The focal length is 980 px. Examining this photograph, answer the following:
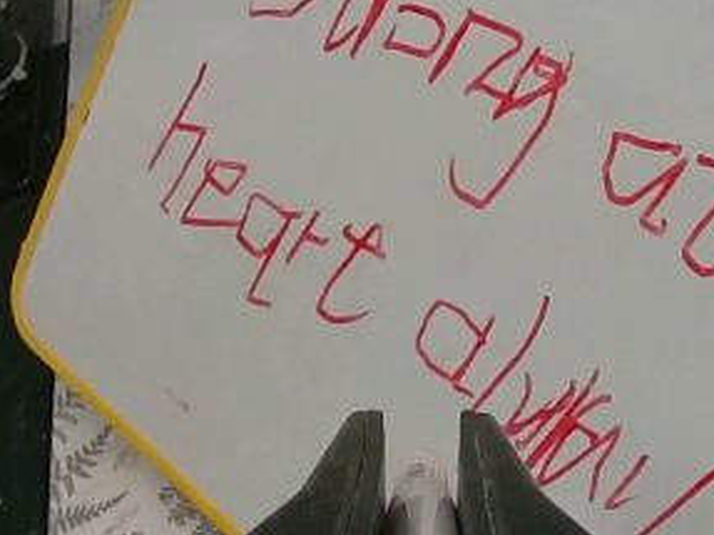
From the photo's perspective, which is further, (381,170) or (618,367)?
(381,170)

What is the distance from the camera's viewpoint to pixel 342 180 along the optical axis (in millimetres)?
347

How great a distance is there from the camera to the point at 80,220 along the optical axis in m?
0.417

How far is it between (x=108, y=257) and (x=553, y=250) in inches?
7.66

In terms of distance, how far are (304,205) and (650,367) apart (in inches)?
5.40

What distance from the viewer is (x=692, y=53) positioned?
0.281 m

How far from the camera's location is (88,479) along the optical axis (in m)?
0.440

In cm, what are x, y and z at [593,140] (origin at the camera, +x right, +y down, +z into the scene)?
(7.3, -3.9, 29.6)

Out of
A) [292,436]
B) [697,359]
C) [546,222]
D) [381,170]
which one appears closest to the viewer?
[697,359]

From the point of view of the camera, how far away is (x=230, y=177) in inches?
14.77

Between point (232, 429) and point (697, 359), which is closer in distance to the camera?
point (697, 359)

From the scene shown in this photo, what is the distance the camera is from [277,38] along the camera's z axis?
361mm

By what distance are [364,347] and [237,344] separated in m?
0.056

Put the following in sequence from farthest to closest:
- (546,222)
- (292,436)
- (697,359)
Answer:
(292,436), (546,222), (697,359)

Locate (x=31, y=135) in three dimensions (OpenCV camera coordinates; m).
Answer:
(-0.188, -0.076, 0.587)

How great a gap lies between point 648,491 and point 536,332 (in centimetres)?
6.0

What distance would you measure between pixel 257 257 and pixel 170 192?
0.049m

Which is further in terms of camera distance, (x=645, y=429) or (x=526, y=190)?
(x=526, y=190)

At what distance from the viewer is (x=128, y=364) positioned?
0.407m

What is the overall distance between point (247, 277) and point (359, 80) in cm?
8.6

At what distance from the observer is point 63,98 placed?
0.609 m

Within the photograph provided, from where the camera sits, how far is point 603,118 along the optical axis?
294mm

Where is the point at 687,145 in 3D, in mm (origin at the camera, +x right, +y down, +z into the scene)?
(97, -36, 280)
